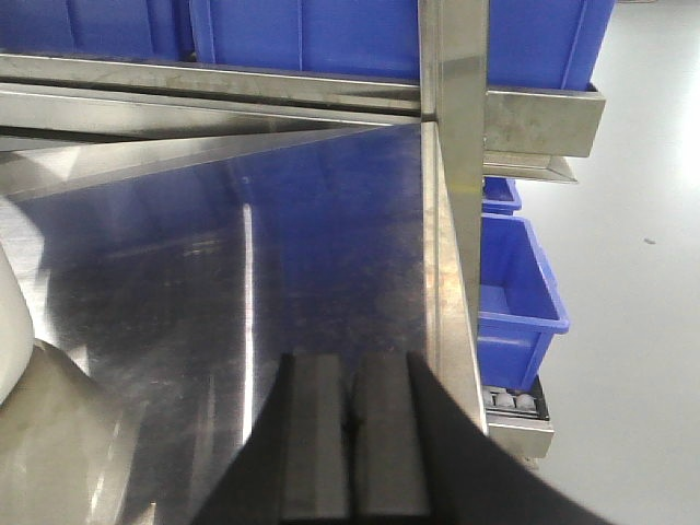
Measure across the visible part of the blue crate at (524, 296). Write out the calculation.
True size ≈ 37.5 cm
Edges: (520, 390), (528, 221)
Apparent size = √((528 - 520)² + (390 - 221)²) = 169 px
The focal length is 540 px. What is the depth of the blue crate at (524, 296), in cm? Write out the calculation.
Distance = focal length × true size / apparent size = 540 × 37.5 / 169 = 119.8 cm
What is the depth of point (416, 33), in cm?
57.7
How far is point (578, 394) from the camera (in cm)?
128.3
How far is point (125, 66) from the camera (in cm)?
60.3
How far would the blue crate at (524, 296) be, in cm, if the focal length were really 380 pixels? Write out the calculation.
Distance = focal length × true size / apparent size = 380 × 37.5 / 169 = 84.3 cm
